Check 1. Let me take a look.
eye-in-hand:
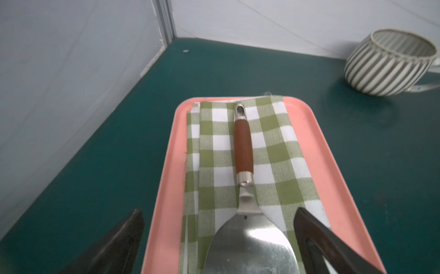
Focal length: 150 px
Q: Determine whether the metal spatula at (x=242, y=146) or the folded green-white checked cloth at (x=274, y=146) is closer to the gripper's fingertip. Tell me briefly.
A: closer: the metal spatula
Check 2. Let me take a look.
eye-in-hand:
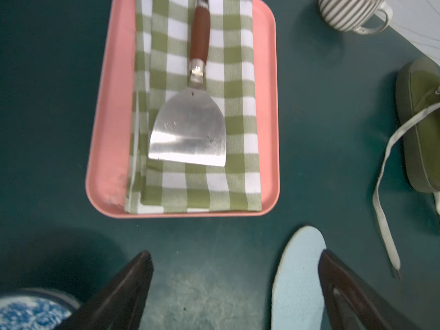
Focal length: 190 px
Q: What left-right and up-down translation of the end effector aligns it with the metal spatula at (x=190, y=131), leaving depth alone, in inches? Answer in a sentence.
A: Move the gripper 2.0 in to the left and 0.8 in up.
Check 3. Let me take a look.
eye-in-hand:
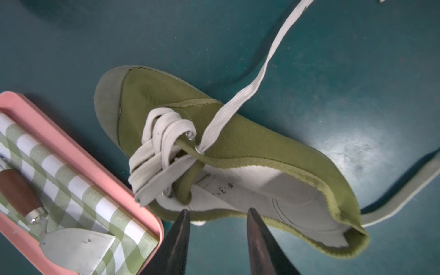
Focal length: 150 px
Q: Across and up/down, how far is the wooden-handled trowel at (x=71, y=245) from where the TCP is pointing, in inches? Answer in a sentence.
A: Translate 8.0 in to the left and 5.4 in down.
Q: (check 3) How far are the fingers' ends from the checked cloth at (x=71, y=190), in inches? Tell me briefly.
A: Something like 9.1 in.
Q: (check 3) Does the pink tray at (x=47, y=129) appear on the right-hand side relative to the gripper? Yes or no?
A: no
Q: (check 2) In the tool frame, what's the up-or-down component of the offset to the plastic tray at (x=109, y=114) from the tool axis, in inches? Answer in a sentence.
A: The plastic tray at (x=109, y=114) is 1.5 in up.
